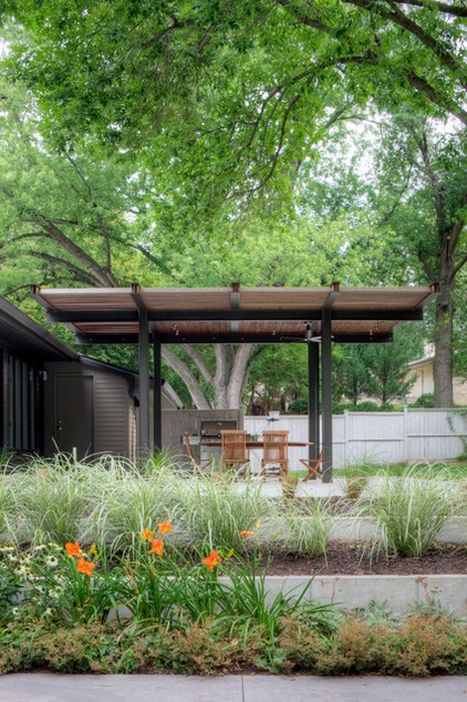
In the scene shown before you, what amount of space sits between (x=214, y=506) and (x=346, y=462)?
3022mm

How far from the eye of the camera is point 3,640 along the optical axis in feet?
15.6

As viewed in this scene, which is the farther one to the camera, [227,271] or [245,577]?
[227,271]

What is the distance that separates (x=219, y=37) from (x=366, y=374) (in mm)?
23459

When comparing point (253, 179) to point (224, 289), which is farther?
point (253, 179)

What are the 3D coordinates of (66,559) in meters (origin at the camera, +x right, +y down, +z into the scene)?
(-1.07, 1.34, 5.30)

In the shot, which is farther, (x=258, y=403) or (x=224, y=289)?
(x=258, y=403)

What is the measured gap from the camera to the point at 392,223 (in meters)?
25.2

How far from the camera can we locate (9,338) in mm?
13406

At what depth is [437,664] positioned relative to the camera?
4.53 meters

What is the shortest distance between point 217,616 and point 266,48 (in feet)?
27.4

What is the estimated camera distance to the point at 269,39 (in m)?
10.4

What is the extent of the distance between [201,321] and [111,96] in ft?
13.3

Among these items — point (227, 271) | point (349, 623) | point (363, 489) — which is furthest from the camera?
point (227, 271)

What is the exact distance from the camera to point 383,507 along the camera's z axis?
20.6 ft

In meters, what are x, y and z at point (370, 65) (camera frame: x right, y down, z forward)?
(1.67, -3.48, 10.06)

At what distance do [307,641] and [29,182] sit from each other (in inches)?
691

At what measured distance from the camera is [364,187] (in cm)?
2552

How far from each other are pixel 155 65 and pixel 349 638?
7.11 metres

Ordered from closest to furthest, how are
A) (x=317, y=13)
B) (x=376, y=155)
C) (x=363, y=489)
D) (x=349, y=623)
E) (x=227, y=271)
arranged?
(x=349, y=623), (x=363, y=489), (x=317, y=13), (x=227, y=271), (x=376, y=155)

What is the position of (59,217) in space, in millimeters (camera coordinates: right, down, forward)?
(-4519, -3457, 21344)

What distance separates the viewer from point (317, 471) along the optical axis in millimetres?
12211

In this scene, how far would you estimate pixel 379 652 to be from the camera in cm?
454
